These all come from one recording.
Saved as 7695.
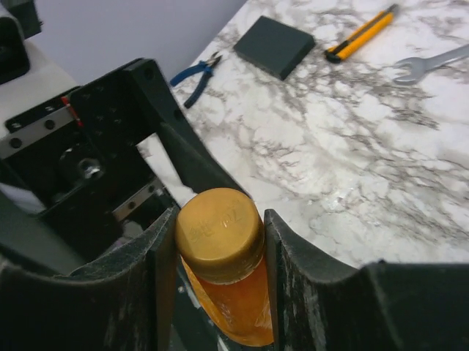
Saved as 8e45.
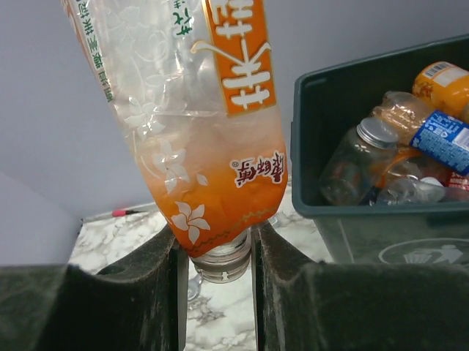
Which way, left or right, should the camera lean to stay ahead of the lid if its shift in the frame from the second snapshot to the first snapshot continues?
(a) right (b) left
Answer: (b)
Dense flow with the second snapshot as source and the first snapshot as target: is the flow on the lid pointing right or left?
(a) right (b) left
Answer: (b)
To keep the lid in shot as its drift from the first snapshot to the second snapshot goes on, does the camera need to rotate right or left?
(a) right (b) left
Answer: (a)
